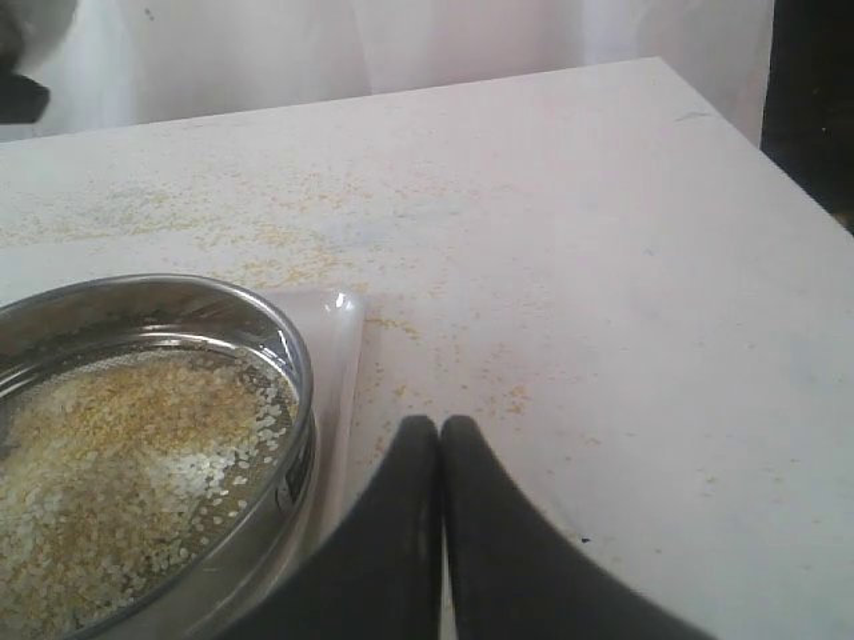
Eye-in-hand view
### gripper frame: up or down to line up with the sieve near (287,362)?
Move the gripper down.

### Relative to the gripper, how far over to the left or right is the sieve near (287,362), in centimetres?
It comes to 6.9 cm to the left.

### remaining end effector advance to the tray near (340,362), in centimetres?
22.9 cm along the approach axis.

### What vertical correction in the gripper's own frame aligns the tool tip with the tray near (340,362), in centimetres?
The gripper should go 9.0 cm down.

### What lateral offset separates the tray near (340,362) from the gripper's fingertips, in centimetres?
About 4.6 cm to the left.

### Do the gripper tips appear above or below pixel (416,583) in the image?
In the image, the gripper tips are above pixel (416,583).

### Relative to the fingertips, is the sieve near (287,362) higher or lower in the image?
The sieve near (287,362) is higher in the image.

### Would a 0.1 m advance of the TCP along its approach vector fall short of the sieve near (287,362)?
yes

